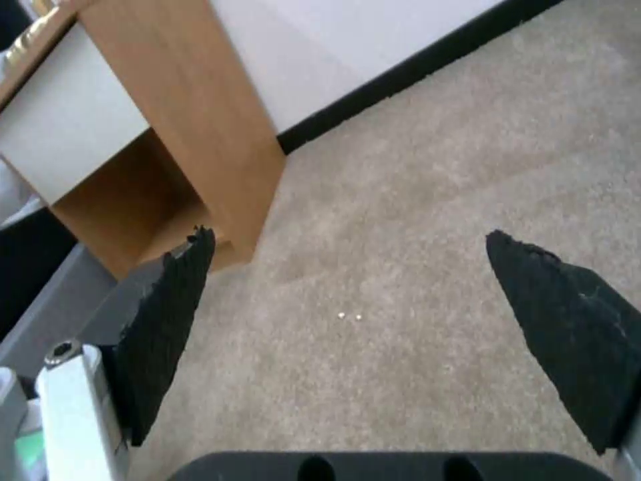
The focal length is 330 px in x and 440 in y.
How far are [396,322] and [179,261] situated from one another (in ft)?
1.19

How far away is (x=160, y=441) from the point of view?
535 millimetres

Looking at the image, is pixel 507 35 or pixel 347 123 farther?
pixel 347 123

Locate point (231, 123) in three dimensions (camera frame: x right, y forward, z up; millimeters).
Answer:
(-206, 746, 203)

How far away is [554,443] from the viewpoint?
0.896 ft

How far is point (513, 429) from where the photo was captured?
0.29 m

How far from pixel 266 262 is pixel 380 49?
0.45 meters

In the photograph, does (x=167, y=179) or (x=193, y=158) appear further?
(x=167, y=179)

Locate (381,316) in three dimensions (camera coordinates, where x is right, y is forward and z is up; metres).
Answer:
(0.082, 0.443, -0.076)

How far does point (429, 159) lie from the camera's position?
1.905ft

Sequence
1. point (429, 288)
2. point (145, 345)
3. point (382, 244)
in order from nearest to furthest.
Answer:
point (145, 345)
point (429, 288)
point (382, 244)

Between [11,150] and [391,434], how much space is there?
0.82m

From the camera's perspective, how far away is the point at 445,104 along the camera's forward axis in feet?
2.13

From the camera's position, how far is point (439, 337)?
1.249 ft

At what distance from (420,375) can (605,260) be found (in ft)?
0.67

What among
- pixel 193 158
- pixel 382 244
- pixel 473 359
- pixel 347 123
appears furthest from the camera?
pixel 347 123

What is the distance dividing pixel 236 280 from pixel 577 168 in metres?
0.60

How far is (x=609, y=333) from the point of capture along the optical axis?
0.236 ft

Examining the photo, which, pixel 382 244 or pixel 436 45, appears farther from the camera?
pixel 436 45

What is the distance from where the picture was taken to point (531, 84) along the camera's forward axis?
1.788ft

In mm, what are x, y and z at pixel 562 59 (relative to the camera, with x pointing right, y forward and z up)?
(403, 539, 229)

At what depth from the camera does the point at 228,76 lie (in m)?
0.77

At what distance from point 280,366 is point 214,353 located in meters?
0.17
